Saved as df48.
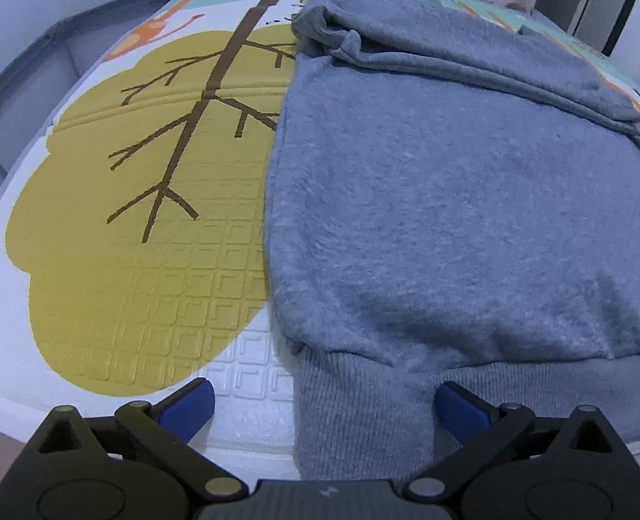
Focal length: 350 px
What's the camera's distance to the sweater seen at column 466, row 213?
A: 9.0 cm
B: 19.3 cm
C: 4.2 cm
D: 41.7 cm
B
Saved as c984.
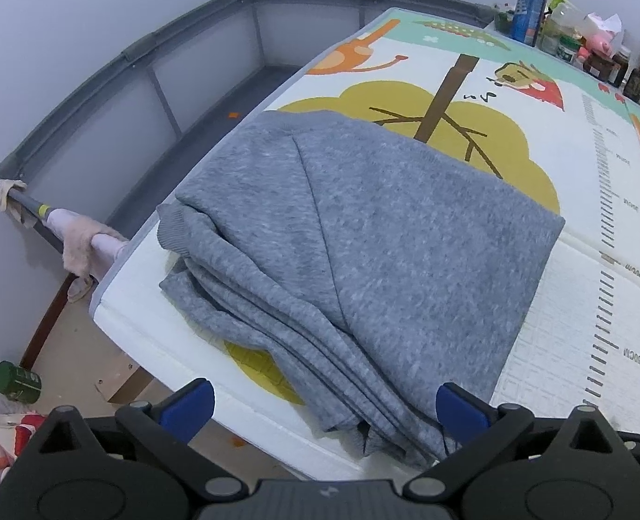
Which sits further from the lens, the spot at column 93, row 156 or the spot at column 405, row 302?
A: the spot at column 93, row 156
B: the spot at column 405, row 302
A
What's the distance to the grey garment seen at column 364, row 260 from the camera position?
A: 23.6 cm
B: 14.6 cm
A
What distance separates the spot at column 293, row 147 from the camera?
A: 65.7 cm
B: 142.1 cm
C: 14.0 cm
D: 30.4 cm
D
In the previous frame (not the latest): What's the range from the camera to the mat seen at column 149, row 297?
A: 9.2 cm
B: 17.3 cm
B
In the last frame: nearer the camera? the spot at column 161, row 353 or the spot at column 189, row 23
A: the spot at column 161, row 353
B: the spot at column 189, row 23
A
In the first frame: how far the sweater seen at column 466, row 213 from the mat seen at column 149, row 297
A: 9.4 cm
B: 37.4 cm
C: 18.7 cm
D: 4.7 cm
C
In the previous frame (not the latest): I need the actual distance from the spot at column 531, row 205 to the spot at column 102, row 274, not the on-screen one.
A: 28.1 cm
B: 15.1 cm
A
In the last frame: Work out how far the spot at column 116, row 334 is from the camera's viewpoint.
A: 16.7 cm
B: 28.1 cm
B
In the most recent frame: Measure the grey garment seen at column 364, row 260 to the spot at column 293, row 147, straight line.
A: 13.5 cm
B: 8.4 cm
A
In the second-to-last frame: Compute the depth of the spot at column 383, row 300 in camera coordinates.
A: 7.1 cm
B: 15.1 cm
B
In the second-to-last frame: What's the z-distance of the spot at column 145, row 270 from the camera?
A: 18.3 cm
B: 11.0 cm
A
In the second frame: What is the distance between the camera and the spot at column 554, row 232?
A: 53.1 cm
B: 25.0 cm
B
